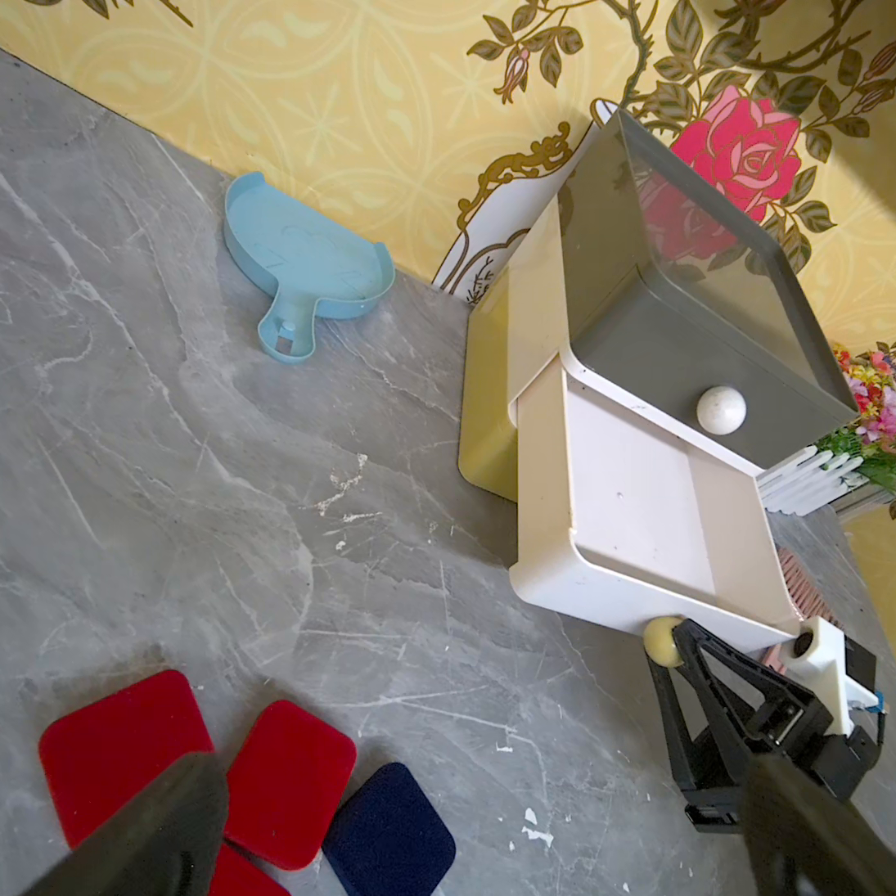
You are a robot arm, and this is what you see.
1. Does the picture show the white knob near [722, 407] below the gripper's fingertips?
No.
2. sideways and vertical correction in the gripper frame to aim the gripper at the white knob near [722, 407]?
Right by 0.155 m / down by 0.031 m.
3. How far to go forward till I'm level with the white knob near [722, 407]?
Roughly 0.261 m.
